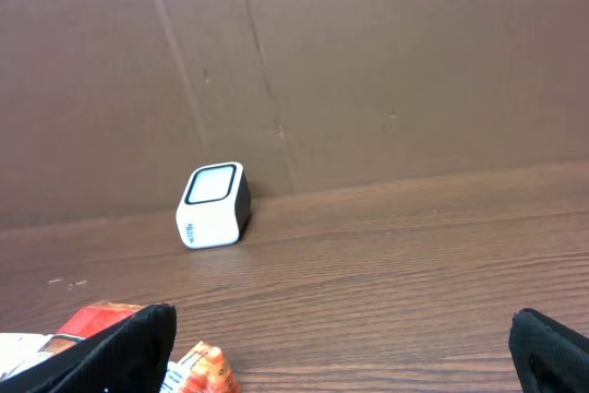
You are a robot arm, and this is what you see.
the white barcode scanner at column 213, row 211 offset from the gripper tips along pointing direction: 15in
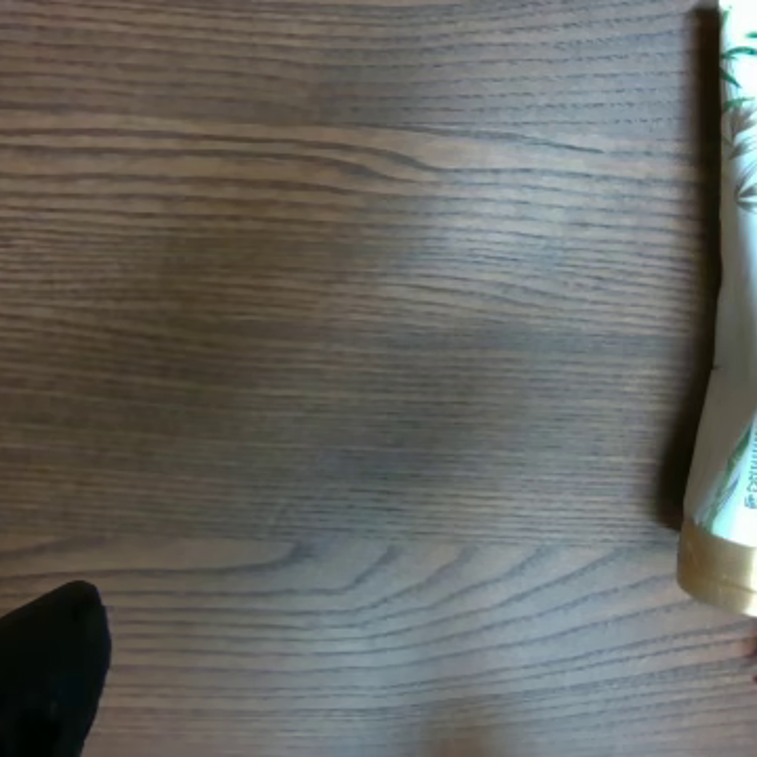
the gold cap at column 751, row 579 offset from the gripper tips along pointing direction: 4in
